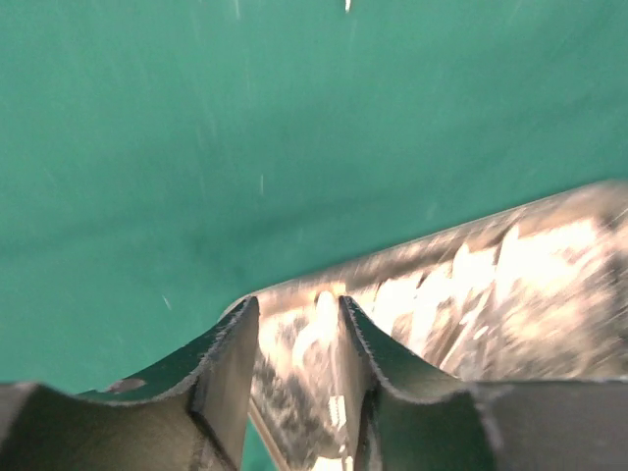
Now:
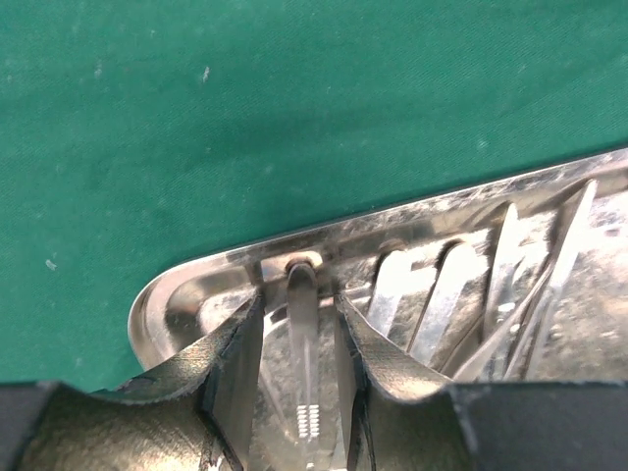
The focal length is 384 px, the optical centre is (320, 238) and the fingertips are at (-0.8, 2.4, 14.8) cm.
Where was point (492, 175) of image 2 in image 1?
[444, 225]
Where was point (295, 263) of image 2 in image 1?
[321, 291]
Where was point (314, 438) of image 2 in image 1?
[343, 425]
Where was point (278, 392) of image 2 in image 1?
[315, 388]
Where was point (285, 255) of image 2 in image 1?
[314, 286]
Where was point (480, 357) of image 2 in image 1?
[453, 357]
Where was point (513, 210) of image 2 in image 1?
[465, 247]
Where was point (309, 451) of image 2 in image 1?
[340, 437]
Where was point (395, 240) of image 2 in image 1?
[387, 272]
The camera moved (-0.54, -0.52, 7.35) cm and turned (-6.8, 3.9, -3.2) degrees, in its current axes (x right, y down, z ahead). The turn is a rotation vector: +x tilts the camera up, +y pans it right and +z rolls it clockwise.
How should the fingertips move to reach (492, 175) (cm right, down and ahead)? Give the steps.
Match in image 1: (444, 225)
Lens distortion: small
Without the rotation = (444, 225) rotated by (6.8, -3.9, 3.2) degrees = (419, 186)
Disparity in x = 419 - 492 = -73 px
Pixels from centre = 419 - 320 = 99 px
Depth = (focal length × move right - pixels from centre × move ahead) / disparity = (384 × (-0.54) - 99 × 7.35) / (-73) = (-207.36 - 727.65) / (-73) = -935.01 / (-73) = 12.8 cm
Right of the camera = (x - centre x) × depth / focal length = (492 - 320) × 12.8 / 384 = 5.7 cm
Down from the camera = (y - centre y) × depth / focal length = (175 - 238) × 12.8 / 384 = -2.1 cm
Offset = (right, down, depth) - fingertips = (5.7, -2.1, 12.8) - (-0.8, 2.4, 14.8) = (6.5, -4.5, -2.0) cm
Between the fingers? no
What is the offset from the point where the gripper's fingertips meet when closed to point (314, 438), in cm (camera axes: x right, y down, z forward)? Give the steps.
Match in image 1: (343, 425)
Lens distortion: small
Without the rotation = (343, 425) rotated by (6.8, -3.9, 3.2) degrees = (308, 372)
Disparity in y = 372 - 438 = -66 px
Pixels from centre = 372 - 238 = 134 px
Depth = (focal length × move down - pixels from centre × move ahead) / disparity = (384 × (-0.52) - 134 × 7.35) / (-66) = (-199.68 - 984.9) / (-66) = -1184.58 / (-66) = 17.9 cm
Right of the camera = (x - centre x) × depth / focal length = (314 - 320) × 17.9 / 384 = -0.3 cm
Down from the camera = (y - centre y) × depth / focal length = (438 - 238) × 17.9 / 384 = 9.3 cm
Offset = (right, down, depth) - fingertips = (-0.3, 9.3, 17.9) - (-0.8, 2.4, 14.8) = (0.5, 6.9, 3.1) cm
Between the fingers? no
